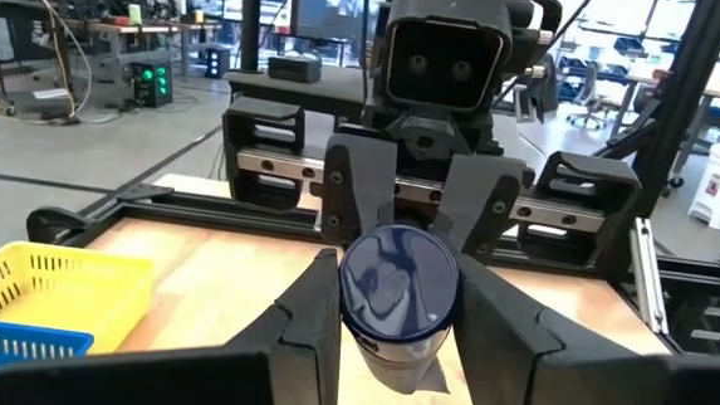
Give the depth of the point at (409, 149) relative to the camera.
Answer: 7.2in
what is distance between the point at (228, 18) and the point at (52, 349)
Answer: 209.4in
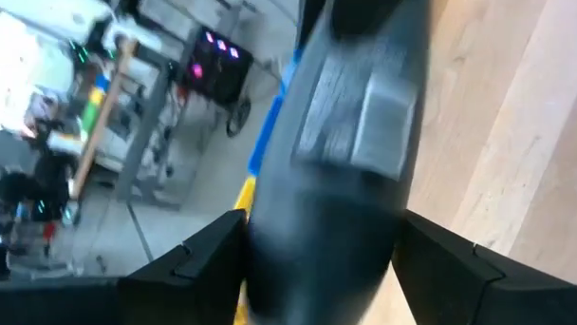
Give the depth of the point at (521, 145) relative to the camera.
Answer: 9.4in
what is distance between the point at (18, 118) and the point at (425, 40)
Answer: 141.0in
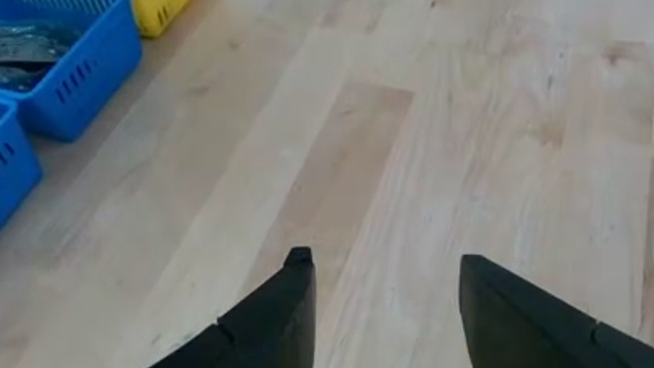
Give the depth of the point at (643, 195) relative to the camera.
Answer: 10.7in
what is distance between the point at (457, 33) and the point at (645, 109)
Answer: 5.2in
